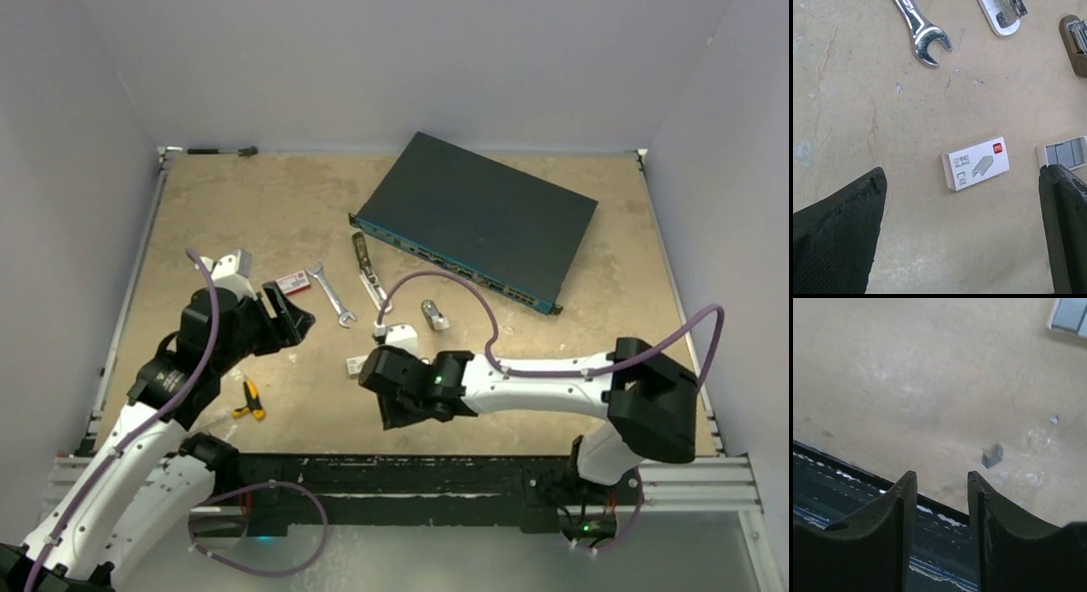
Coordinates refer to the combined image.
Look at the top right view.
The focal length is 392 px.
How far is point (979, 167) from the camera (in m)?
0.32
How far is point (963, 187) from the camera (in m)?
0.32
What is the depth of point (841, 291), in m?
0.10
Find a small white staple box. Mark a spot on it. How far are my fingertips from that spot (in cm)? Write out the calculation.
Where the fingertips would meet: at (969, 172), depth: about 14.8 cm
Small white staple box: at (976, 164), depth: about 32.3 cm
Ahead = object depth - fingertip depth = 32.3 - 14.8 = 17.5 cm
Right of the fingertips: about -0.3 cm
Down from the fingertips: about 2.2 cm
Total distance = sqrt(ahead^2 + right^2 + down^2) = sqrt(17.5^2 + (-0.3)^2 + 2.2^2) = 17.6 cm
